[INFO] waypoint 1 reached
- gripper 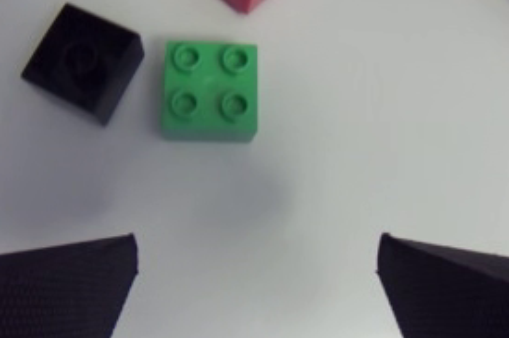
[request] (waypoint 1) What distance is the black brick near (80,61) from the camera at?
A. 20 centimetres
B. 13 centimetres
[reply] B
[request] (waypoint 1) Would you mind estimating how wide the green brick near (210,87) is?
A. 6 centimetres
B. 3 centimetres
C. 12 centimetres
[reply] B
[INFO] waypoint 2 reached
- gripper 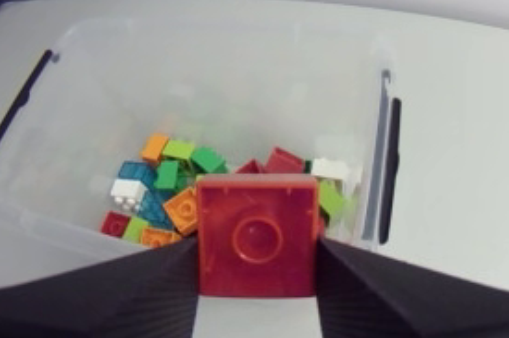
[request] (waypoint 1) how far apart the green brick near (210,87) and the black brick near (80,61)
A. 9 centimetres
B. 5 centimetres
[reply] B
